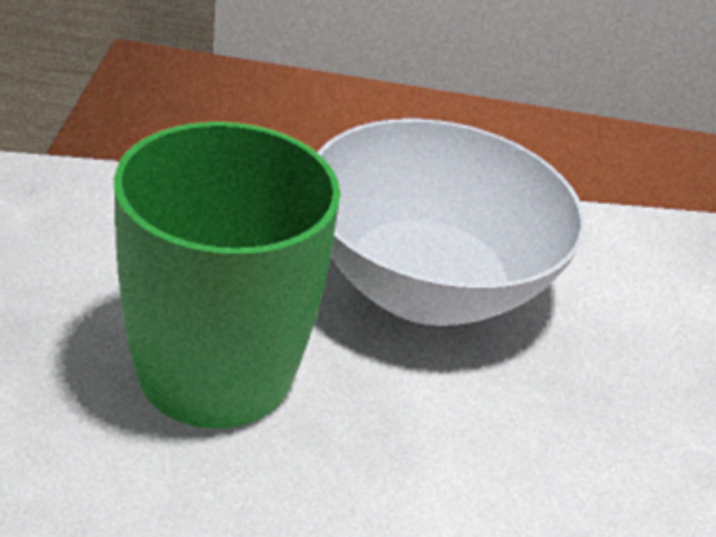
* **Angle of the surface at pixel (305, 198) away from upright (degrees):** 1
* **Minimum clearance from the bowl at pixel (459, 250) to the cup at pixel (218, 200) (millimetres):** 10
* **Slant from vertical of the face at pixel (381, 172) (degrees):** 31
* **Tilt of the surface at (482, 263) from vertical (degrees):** 90
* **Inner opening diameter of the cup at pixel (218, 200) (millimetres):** 59
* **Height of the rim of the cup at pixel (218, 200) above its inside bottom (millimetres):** 73
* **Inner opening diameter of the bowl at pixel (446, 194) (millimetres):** 96
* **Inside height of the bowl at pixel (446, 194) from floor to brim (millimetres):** 34
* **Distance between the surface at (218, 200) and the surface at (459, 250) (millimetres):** 105
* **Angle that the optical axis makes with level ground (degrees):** 39
